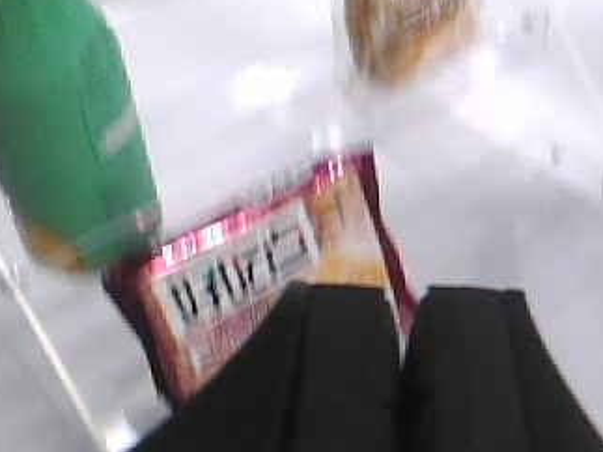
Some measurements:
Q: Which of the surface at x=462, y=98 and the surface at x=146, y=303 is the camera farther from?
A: surface at x=462, y=98
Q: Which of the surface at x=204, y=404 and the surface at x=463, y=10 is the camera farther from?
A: surface at x=463, y=10
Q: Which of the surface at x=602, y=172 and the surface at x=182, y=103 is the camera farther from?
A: surface at x=182, y=103
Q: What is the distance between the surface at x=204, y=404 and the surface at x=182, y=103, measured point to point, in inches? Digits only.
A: 25.4
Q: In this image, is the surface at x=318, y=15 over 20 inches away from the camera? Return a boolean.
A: True
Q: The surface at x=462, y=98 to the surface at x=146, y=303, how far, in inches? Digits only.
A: 14.4
